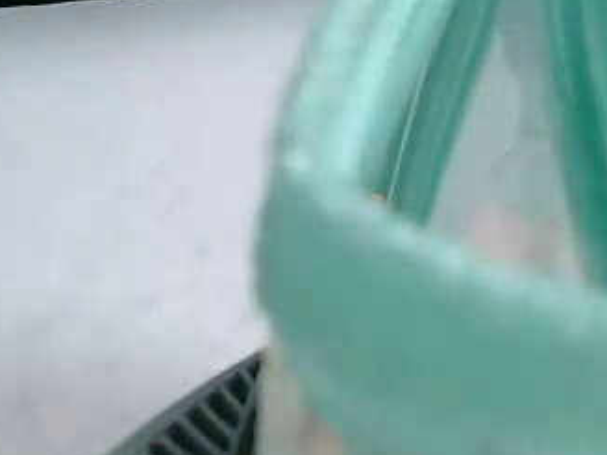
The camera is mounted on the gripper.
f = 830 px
The estimated distance from the surface at [76, 13] to the surface at [147, 195] is 15.7 cm.
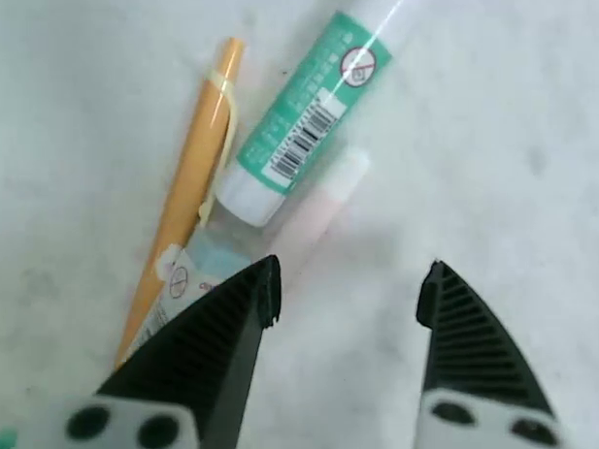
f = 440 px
The estimated distance from the surface at [352, 259] to the surface at [460, 187] is 4.3 cm.
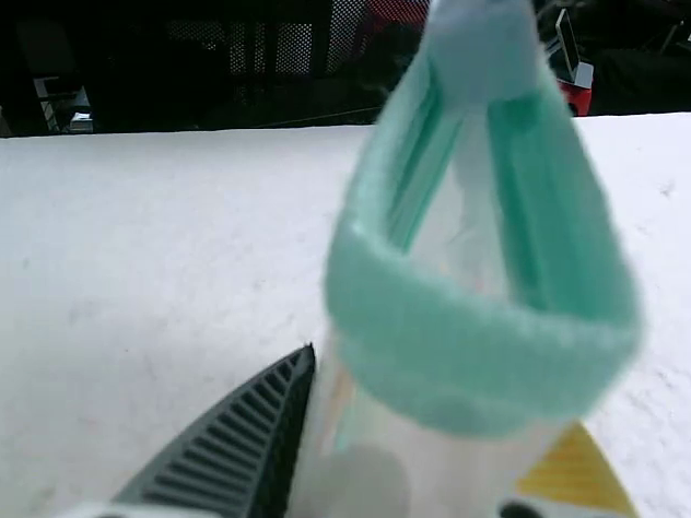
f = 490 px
The estimated distance from the surface at [148, 435] to the surface at [44, 378] is 7.3 cm.
